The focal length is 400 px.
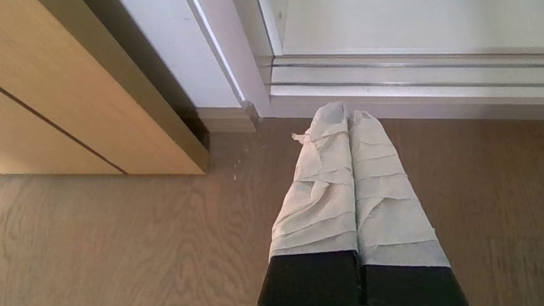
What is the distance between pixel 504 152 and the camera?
2.211 ft

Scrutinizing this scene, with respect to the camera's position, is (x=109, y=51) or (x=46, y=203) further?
(x=46, y=203)

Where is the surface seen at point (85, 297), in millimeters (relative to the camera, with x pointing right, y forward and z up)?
(-309, 711, -240)

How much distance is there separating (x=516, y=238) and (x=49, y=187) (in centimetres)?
84.0

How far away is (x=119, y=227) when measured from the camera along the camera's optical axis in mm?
748

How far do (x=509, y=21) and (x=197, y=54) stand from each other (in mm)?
560

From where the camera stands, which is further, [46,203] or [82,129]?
[46,203]

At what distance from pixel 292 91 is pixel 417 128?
23.8 centimetres

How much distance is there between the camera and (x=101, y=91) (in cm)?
48.0

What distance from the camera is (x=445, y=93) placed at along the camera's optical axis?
66.6 centimetres

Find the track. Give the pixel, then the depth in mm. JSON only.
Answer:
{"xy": [466, 74], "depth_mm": 668}

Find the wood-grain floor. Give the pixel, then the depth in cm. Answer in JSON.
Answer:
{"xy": [94, 253], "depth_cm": 73.8}

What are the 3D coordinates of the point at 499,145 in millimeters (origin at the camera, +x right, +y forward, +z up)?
(405, 680, 13)

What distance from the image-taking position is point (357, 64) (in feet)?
2.344

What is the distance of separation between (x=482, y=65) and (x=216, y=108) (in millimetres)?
475

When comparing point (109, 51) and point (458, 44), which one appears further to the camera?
point (458, 44)

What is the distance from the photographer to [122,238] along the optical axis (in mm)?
738

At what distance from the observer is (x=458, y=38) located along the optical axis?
2.282 feet

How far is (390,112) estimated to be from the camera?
0.721m
